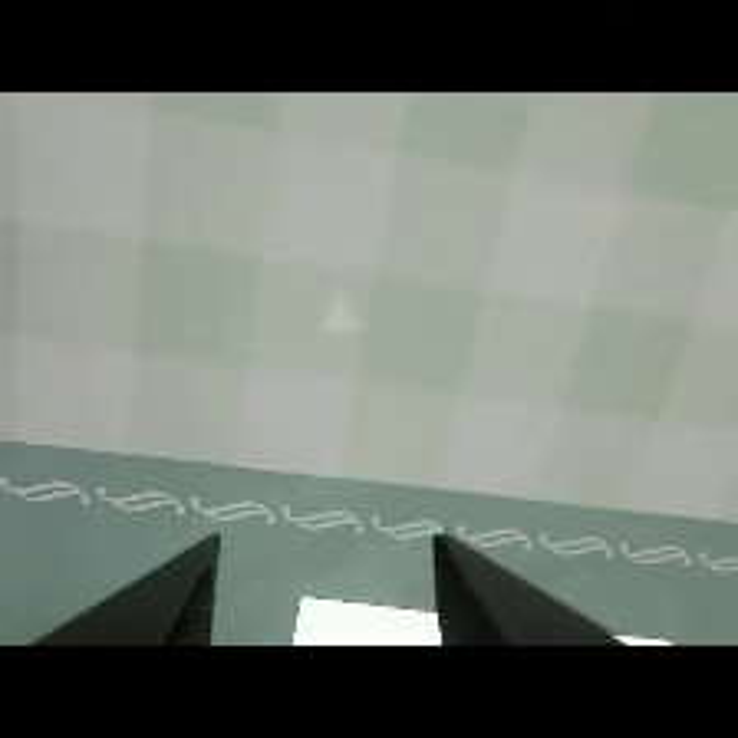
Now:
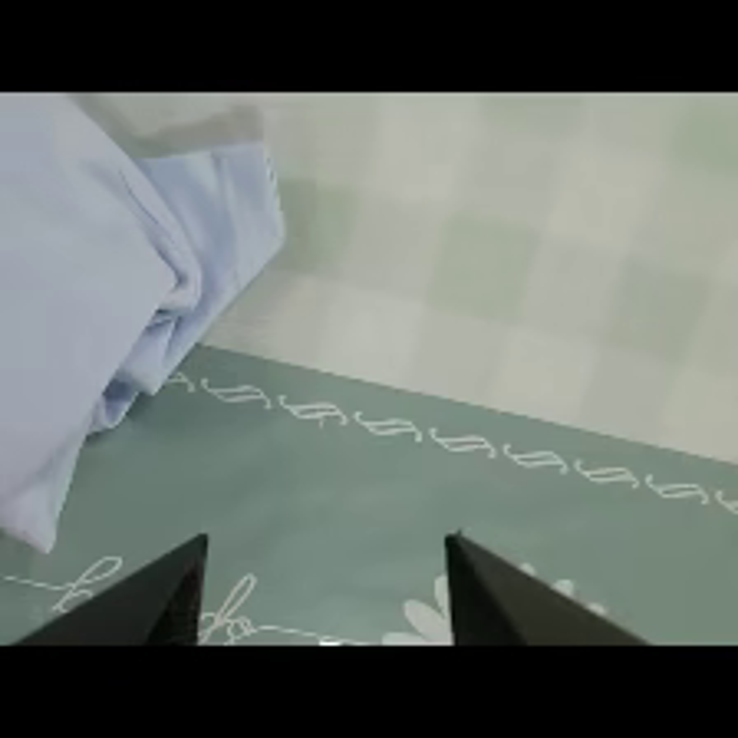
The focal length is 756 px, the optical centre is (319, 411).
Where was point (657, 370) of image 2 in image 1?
[627, 430]
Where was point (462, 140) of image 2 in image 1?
[381, 187]
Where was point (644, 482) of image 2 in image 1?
[618, 550]
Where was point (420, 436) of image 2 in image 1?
[361, 527]
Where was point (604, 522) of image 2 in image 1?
[576, 595]
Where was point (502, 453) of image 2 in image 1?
[456, 535]
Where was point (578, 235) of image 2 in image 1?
[528, 288]
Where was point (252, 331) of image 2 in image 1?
[149, 430]
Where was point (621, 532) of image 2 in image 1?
[595, 603]
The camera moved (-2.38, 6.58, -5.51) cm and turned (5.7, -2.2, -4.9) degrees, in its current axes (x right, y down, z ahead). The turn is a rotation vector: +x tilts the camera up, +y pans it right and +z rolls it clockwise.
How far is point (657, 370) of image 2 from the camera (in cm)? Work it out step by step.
Match in image 1: (627, 430)
Lens distortion: small
With the camera's turn undone = (627, 430) rotated by (-5.7, 2.2, 4.9) degrees = (658, 535)
Disparity in y = 535 − 370 = 165 px
Pixels from centre = 535 − 411 = 124 px
Depth = (focal length × move down − pixels from centre × move ahead) ÷ disparity = (756 × 6.58 − 124 × (-5.51)) ÷ 165 = (4974.48 − (-683.24)) ÷ 165 = 5657.72 ÷ 165 = 34.3 cm
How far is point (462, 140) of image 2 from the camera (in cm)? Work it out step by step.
Match in image 1: (381, 187)
Lens distortion: small
With the camera's turn undone = (381, 187) rotated by (-5.7, 2.2, 4.9) degrees = (424, 273)
Disparity in y = 273 − 140 = 133 px
Pixels from centre = 273 − 411 = -138 px
Depth = (focal length × move down − pixels from centre × move ahead) ÷ disparity = (756 × 6.58 − (-138) × (-5.51)) ÷ 133 = (4974.48 − 760.38) ÷ 133 = 4214.1 ÷ 133 = 31.7 cm
